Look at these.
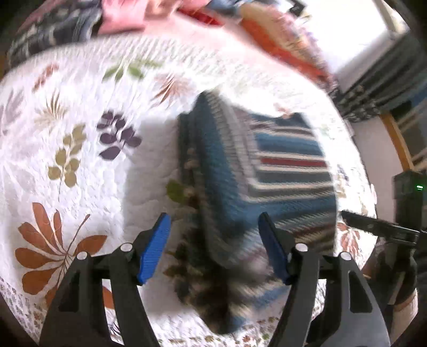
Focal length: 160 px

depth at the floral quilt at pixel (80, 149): 16.3 cm
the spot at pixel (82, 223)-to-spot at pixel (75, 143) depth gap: 2.5 cm
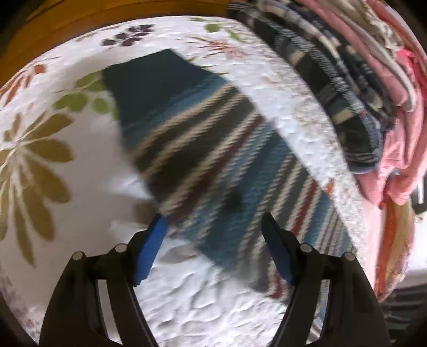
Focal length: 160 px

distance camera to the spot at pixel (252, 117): 17.3 cm
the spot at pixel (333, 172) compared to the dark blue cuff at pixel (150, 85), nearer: the dark blue cuff at pixel (150, 85)
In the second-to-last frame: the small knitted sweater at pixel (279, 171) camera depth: 19.4 cm
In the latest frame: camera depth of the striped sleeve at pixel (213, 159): 14.3 cm
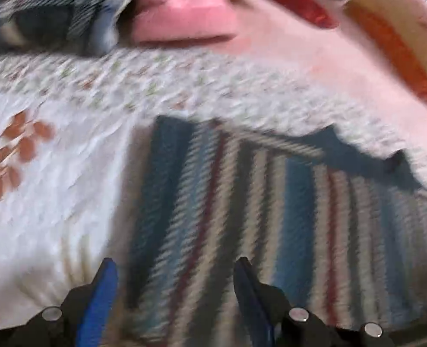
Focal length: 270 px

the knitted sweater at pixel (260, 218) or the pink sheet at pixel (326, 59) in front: the knitted sweater
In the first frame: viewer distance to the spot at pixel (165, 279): 15.5 cm
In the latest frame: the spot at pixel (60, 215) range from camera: 17.0 cm
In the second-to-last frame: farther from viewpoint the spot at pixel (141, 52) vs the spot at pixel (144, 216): the spot at pixel (141, 52)
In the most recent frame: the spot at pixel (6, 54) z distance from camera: 24.8 cm
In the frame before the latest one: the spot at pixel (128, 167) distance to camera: 11.4 cm
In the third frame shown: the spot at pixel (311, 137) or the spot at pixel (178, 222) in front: the spot at pixel (178, 222)
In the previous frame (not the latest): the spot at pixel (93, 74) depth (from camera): 11.2 cm
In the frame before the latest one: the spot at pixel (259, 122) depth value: 17.5 cm
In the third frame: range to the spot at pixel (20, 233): 15.3 cm
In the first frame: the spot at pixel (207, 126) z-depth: 16.2 cm
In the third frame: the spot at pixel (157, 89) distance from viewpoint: 26.3 cm
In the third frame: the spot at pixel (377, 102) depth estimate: 42.1 cm
